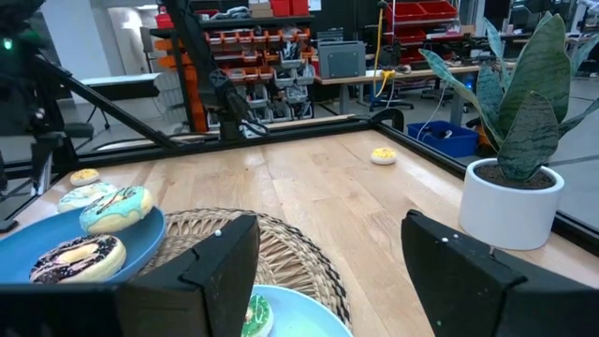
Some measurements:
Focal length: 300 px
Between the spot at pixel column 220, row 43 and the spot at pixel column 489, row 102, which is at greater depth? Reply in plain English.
The spot at pixel column 220, row 43 lies farther out.
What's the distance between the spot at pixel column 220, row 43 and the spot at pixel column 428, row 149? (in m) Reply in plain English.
Around 1.844 metres.
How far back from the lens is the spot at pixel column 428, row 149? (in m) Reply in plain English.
0.598 metres, roughly.
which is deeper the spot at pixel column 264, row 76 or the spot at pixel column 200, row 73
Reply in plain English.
The spot at pixel column 264, row 76, it's more distant.
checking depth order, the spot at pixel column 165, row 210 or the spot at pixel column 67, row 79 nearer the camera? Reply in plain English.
Pretty sure it's the spot at pixel column 165, row 210.
